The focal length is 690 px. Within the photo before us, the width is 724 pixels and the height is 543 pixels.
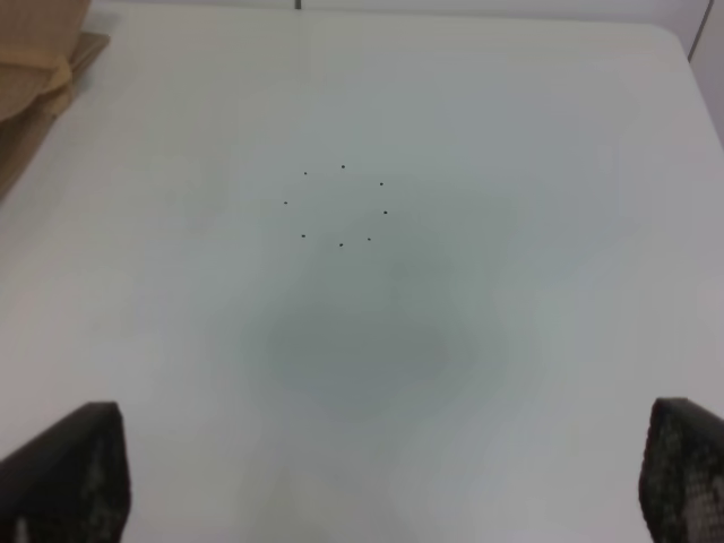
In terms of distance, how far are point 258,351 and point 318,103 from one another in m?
0.26

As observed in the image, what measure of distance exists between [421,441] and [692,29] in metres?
0.55

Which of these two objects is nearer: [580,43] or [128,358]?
[128,358]

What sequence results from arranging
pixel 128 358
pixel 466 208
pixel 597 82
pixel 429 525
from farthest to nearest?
pixel 597 82 > pixel 466 208 > pixel 128 358 > pixel 429 525

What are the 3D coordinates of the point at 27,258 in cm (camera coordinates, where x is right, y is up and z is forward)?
(-22.8, 1.0, 47.1)

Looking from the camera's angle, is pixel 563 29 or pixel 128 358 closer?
pixel 128 358

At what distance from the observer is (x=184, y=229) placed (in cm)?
49.5

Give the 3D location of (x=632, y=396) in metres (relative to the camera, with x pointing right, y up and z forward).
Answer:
(0.163, -0.076, 0.423)

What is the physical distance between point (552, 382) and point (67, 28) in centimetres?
47.9

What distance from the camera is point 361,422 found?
40.3 centimetres

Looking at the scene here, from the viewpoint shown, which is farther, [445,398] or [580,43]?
[580,43]

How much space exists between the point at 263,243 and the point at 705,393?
304 mm

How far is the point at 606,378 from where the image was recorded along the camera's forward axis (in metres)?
0.43

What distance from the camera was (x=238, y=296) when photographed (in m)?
0.46

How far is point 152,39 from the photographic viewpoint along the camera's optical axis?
0.65 m

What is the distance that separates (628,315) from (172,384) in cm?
29.8

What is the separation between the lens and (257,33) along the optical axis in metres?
0.66

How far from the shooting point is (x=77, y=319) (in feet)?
1.45

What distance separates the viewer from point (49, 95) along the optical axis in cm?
57.6

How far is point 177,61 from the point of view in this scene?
2.053ft

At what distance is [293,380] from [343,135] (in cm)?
23.8

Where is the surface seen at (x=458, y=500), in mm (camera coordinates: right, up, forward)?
(51, -124, 376)

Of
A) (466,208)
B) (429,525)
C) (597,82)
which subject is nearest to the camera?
(429,525)
